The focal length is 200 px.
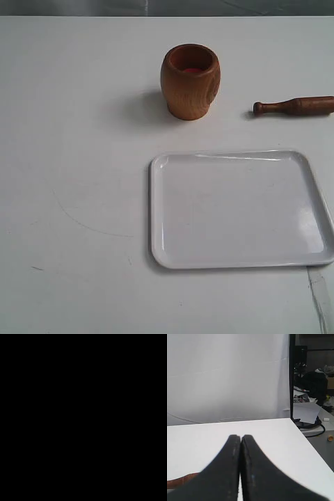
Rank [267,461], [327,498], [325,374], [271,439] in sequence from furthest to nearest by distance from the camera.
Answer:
[325,374] → [271,439] → [327,498] → [267,461]

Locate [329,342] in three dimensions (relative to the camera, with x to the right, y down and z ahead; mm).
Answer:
(1335, -1279, 3509)

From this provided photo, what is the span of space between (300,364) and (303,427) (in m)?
2.836

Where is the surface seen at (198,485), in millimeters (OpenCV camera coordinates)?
(-16, 21, 66)

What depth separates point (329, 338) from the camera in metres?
3.486

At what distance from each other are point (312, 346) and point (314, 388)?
79.5 cm

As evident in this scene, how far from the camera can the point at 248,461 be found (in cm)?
8.7

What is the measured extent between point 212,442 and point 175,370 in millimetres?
315

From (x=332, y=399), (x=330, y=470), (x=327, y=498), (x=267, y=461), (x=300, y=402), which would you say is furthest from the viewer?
(x=332, y=399)

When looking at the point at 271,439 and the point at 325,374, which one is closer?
the point at 271,439

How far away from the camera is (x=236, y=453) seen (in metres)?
0.093

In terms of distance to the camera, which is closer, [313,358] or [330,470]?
[330,470]

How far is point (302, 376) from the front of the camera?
353.5 centimetres

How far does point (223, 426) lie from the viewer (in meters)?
0.709

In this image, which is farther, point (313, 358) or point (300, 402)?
point (313, 358)

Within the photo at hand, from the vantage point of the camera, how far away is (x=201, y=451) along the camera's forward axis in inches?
22.06

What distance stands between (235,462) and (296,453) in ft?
1.622

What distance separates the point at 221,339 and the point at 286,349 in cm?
23.3

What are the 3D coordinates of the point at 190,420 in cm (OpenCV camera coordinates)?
(-23.6, 1.3, 80.0)

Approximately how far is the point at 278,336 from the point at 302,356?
306.3 centimetres

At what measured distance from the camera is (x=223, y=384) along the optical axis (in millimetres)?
755

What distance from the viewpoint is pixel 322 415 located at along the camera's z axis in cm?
119.0

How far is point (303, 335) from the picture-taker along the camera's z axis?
348.0 cm
